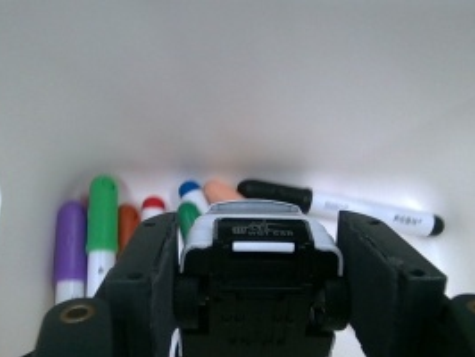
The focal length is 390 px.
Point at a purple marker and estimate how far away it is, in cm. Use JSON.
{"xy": [70, 243], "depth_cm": 20.5}
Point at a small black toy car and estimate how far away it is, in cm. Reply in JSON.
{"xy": [254, 304], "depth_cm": 9.0}
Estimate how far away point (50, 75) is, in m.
0.157
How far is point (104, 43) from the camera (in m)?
0.150
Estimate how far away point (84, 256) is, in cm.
20.7
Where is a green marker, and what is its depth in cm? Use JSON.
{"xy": [102, 213], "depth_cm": 21.4}
